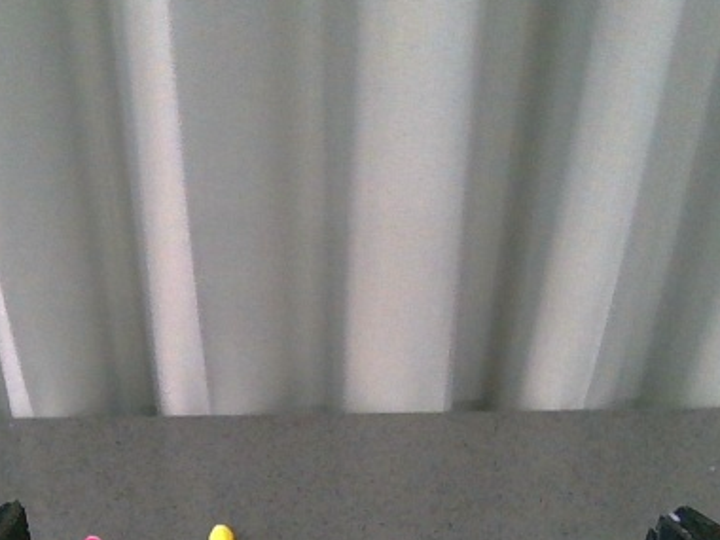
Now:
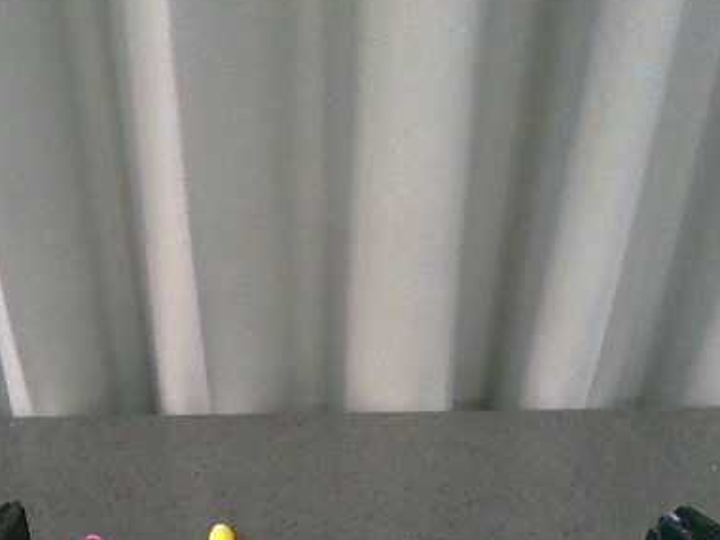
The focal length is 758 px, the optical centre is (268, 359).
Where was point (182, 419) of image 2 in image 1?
[182, 420]
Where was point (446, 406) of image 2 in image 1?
[445, 406]
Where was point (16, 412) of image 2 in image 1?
[15, 412]
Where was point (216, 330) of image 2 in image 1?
[216, 331]
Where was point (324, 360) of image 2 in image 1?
[324, 361]
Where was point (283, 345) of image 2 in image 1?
[282, 346]
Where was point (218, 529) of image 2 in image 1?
[218, 530]
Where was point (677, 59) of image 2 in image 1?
[675, 60]
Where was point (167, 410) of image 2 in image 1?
[167, 410]
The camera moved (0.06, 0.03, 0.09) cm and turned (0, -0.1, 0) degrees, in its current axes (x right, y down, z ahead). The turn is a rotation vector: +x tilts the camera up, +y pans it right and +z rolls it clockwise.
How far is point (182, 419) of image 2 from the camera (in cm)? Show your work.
In image 1: (182, 420)
Lens distortion: small
Corrected for the turn = (182, 420) rotated by (0, 0.1, 0) degrees = (183, 420)
Disparity in x = 183 - 182 = 1 px, too small to triangulate
Depth ≈ 65.4 cm
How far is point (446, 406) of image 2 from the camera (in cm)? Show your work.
In image 1: (445, 406)
Lens distortion: small
Corrected for the turn = (445, 406) rotated by (0, 0.1, 0) degrees = (446, 406)
Disparity in x = 446 - 446 = 0 px, too small to triangulate
Depth ≈ 66.2 cm
